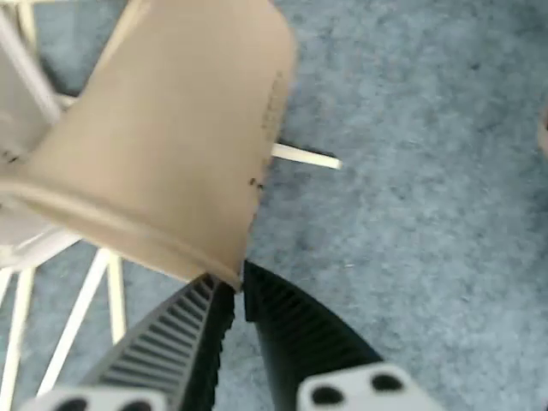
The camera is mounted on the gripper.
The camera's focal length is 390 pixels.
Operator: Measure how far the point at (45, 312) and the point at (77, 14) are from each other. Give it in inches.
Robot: roughly 6.2 inches
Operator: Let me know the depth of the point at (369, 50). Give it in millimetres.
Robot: roughly 176 millimetres
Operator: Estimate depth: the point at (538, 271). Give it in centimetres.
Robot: roughly 17.7 centimetres
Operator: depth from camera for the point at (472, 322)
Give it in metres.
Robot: roughly 0.182 metres
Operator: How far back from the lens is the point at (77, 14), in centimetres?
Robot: roughly 19.3 centimetres
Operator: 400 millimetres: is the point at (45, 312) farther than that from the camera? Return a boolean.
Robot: false
